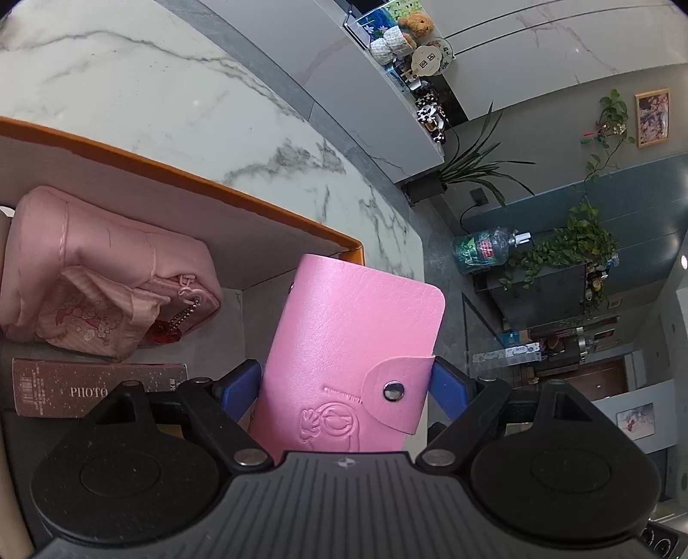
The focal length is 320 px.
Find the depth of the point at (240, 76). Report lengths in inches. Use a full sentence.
The range from the camera to the point at (240, 76) is 11.1 in.

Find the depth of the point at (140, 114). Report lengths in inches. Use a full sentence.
The range from the camera to the point at (140, 114) is 7.2 in.

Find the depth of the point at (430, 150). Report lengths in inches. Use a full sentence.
The range from the camera to the point at (430, 150) is 53.0 in.

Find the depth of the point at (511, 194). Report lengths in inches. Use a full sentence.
The range from the camera to the point at (511, 194) is 70.1 in.

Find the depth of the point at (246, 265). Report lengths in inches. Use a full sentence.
The range from the camera to the point at (246, 265) is 7.3 in.

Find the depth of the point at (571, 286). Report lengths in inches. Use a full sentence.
The range from the camera to the point at (571, 286) is 87.4 in.

